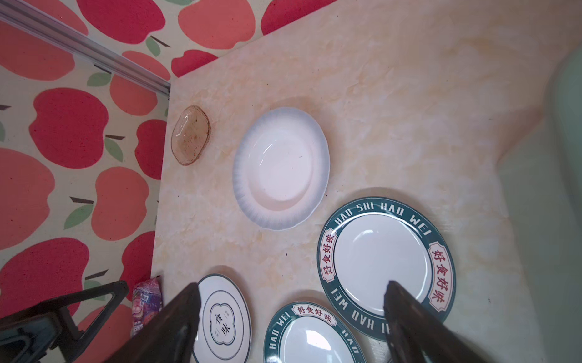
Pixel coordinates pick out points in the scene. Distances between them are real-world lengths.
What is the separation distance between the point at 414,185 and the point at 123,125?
72.7 cm

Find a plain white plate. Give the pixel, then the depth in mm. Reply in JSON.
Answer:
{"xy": [281, 166], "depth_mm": 426}

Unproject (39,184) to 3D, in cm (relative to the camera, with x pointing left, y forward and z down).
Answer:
(54.4, 44.8, 0.6)

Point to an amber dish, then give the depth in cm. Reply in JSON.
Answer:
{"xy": [191, 134], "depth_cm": 58.5}

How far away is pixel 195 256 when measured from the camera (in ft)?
1.67

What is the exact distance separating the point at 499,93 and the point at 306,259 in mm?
359

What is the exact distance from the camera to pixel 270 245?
0.41m

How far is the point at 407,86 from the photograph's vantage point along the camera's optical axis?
13.23 inches

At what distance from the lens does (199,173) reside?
0.55m

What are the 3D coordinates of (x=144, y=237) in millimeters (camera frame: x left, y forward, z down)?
(441, 630, 157)

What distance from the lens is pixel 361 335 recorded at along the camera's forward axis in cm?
31.7

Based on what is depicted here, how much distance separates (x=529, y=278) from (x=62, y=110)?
0.88 meters

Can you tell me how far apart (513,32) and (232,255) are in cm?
57.1

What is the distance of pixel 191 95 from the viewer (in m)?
0.61

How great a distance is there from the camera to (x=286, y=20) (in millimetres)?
483

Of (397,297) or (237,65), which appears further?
(237,65)

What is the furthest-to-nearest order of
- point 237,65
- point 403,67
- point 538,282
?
point 237,65
point 403,67
point 538,282

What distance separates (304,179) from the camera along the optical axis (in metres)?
0.40
